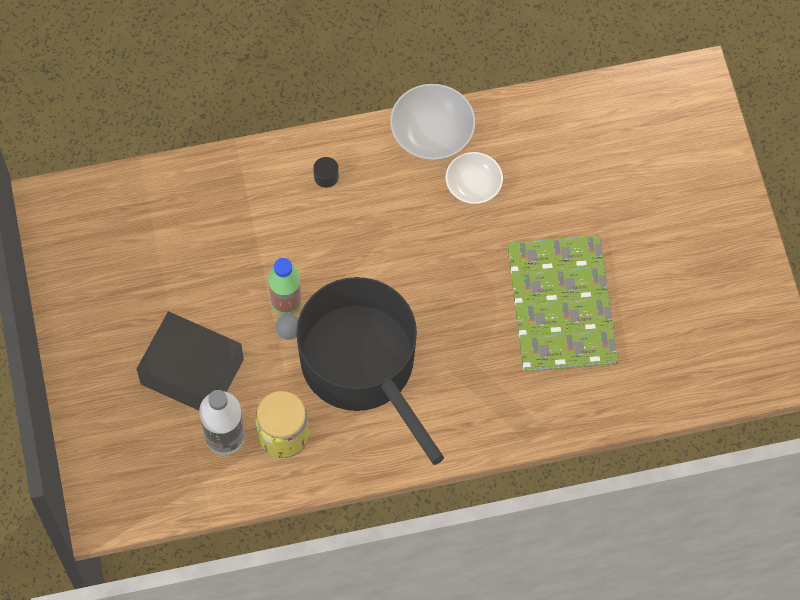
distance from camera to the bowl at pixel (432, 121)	3.87 metres
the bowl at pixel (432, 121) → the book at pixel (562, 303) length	0.42 metres
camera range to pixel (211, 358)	3.61 metres
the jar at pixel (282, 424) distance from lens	3.53 metres
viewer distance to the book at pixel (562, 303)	3.73 metres
